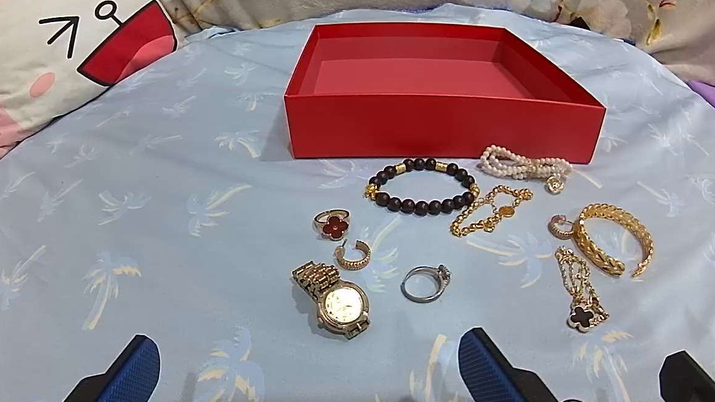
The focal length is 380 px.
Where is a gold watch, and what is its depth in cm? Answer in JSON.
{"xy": [341, 301], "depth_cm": 16.2}
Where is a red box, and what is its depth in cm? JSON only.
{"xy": [440, 108], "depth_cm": 23.1}
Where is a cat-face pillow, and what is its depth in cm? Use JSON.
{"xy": [62, 22], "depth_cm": 39.4}
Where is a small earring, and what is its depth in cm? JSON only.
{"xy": [361, 246], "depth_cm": 19.6}
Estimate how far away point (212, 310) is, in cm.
17.7
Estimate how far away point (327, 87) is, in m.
0.373
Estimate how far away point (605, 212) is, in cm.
19.2
